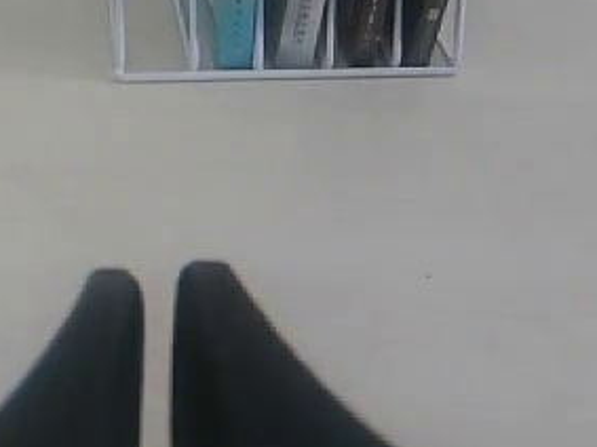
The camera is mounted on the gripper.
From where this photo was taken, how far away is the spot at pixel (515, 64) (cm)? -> 51.4 centimetres
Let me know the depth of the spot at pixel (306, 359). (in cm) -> 35.7 centimetres
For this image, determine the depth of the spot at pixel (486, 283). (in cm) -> 39.6 centimetres
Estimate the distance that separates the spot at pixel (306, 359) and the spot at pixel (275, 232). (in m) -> 0.062 metres
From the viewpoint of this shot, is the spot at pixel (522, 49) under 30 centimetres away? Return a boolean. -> False
